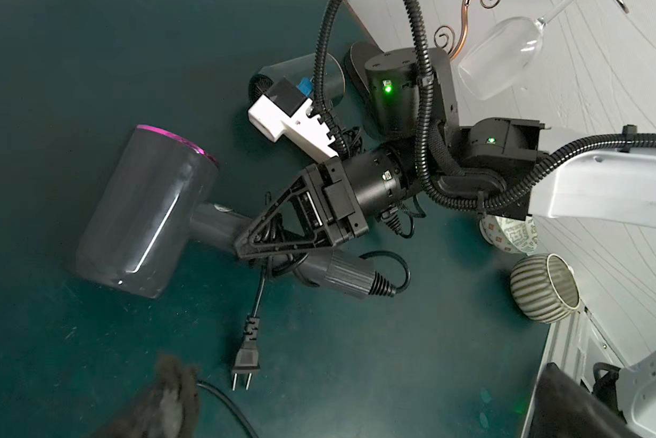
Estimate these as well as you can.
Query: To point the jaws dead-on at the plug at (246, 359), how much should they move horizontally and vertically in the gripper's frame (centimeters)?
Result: 10.1 centimetres to the left, then 17.9 centimetres down
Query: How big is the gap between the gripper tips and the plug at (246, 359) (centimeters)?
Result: 25.6 centimetres
